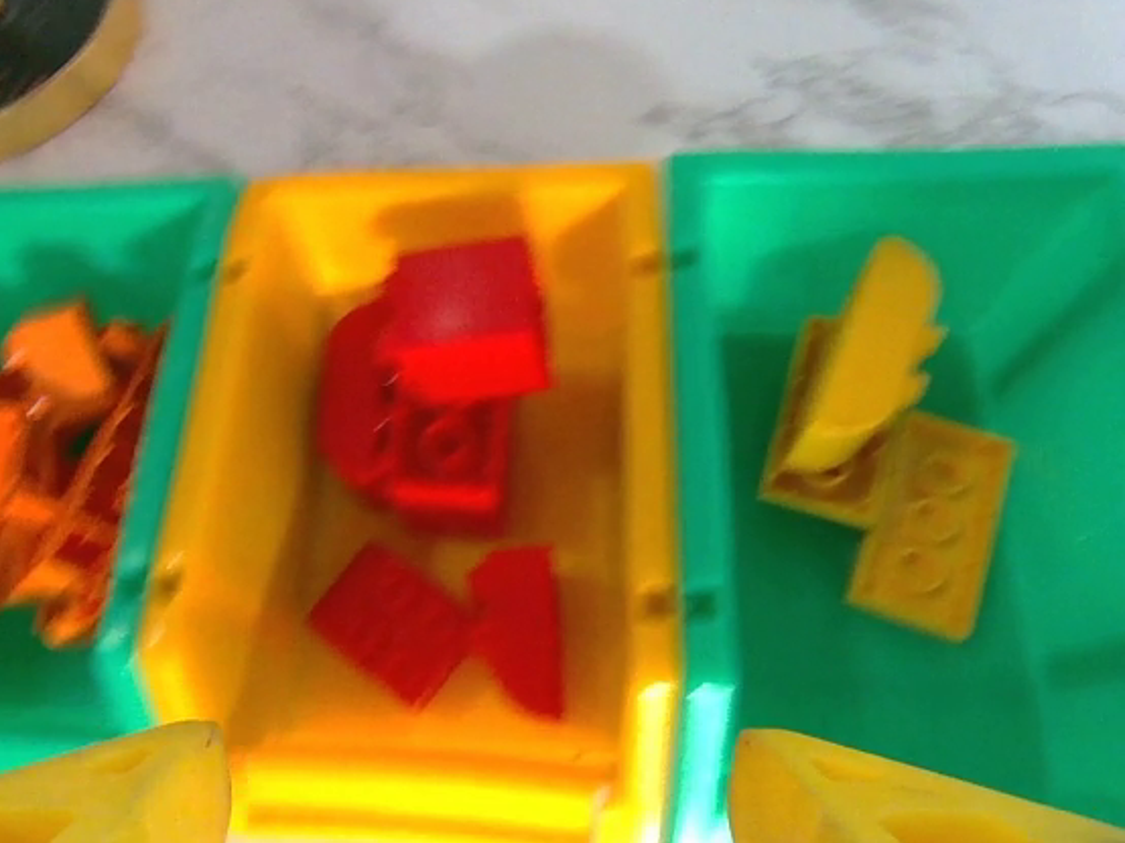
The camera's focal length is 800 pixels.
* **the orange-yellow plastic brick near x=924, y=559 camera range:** 0.23 meters
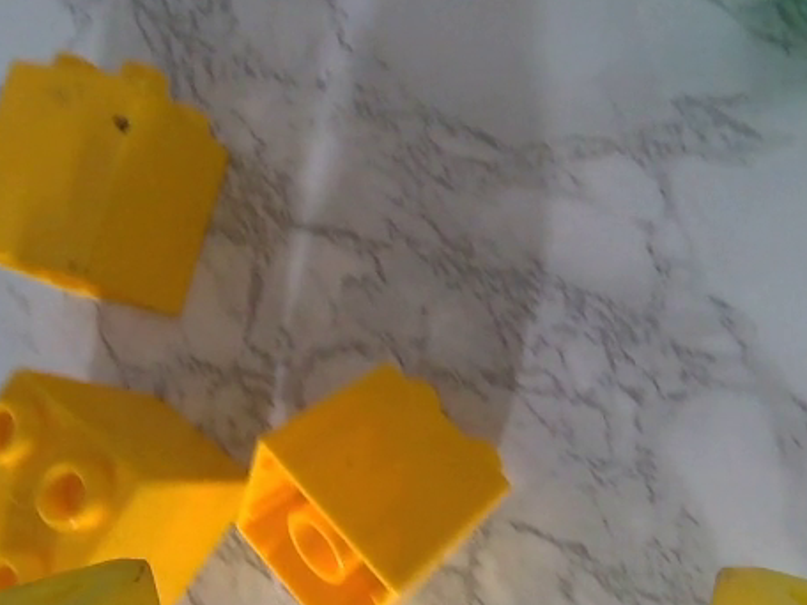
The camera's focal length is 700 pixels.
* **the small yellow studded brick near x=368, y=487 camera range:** 0.11 meters
